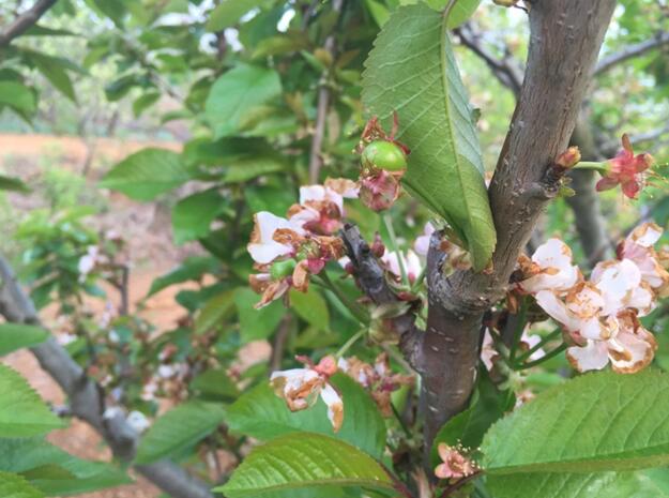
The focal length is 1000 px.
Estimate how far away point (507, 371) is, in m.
0.252
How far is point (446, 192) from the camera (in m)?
0.204
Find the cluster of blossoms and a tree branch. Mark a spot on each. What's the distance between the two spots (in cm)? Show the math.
Cluster of blossoms: at (601, 300), depth ≈ 23.6 cm
Tree branch: at (381, 290), depth ≈ 25.1 cm
Offset across the image ≈ 5.1 cm
Depth offset = 25.1 − 23.6 = 1.5 cm
Straight-line distance = √(offset across the image² + depth offset²) = √(5.1² + 1.5²) = 5.3 cm
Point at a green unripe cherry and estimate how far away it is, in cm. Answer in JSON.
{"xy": [383, 156], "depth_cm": 20.4}
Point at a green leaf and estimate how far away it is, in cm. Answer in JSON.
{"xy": [313, 419], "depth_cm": 28.9}
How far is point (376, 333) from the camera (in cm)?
24.9
